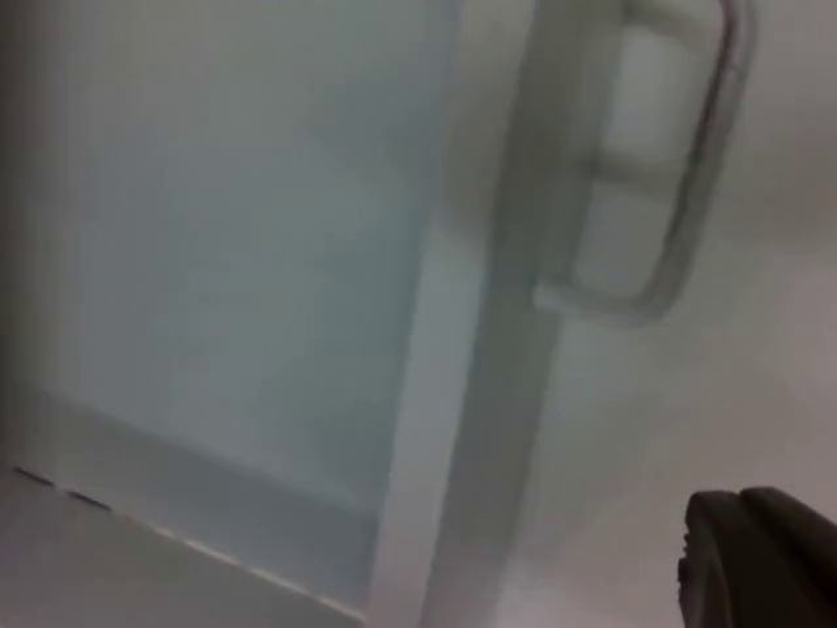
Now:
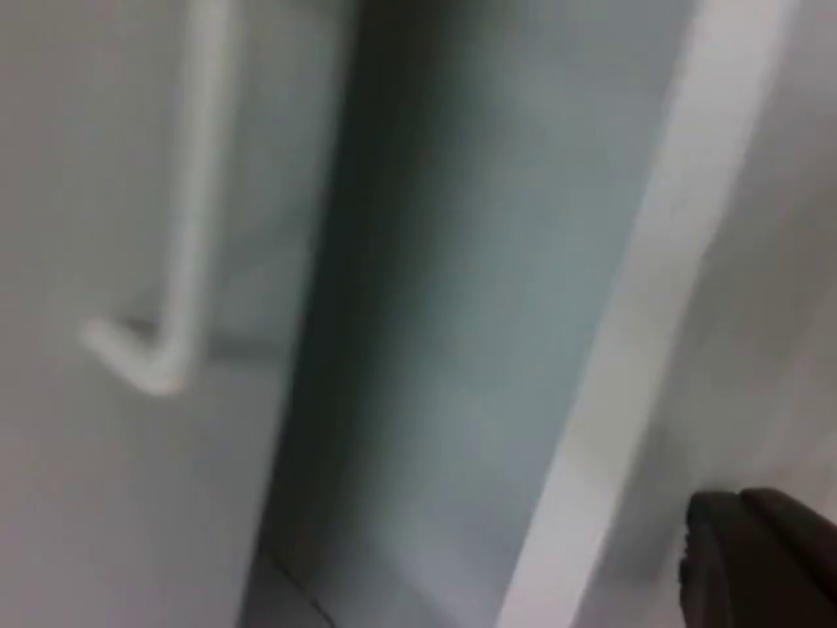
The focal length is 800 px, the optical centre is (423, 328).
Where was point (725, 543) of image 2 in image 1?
on the gripper
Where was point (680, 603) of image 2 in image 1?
on the gripper
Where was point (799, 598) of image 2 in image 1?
on the gripper
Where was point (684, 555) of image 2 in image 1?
on the gripper
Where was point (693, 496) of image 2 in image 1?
on the gripper
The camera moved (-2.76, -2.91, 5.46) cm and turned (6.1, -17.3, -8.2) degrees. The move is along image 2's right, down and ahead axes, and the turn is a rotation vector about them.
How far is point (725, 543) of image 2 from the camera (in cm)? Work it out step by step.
Same point in image 1: it moves with the camera, so can't triangulate
Depth by eye ≈ 10.0 cm
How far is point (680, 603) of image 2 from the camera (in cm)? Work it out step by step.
Same point in image 1: it moves with the camera, so can't triangulate
Depth by eye ≈ 12.3 cm
